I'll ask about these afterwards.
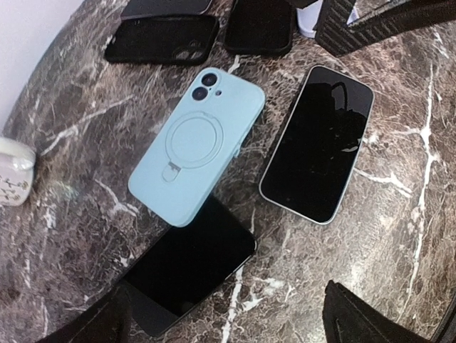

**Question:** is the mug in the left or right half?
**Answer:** Left.

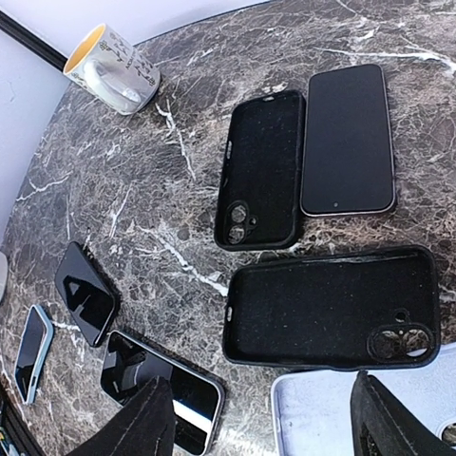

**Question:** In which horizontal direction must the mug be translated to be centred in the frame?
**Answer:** Right.

